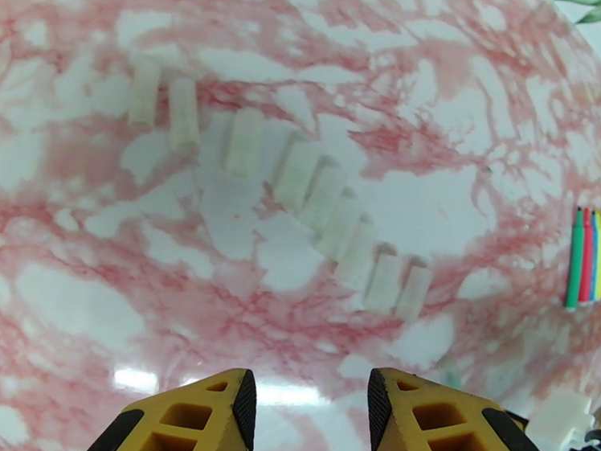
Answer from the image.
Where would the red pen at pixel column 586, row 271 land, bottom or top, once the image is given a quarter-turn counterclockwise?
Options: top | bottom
top
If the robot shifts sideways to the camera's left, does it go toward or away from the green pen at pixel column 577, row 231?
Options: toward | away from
away from
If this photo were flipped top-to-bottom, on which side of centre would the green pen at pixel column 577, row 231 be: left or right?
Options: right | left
right
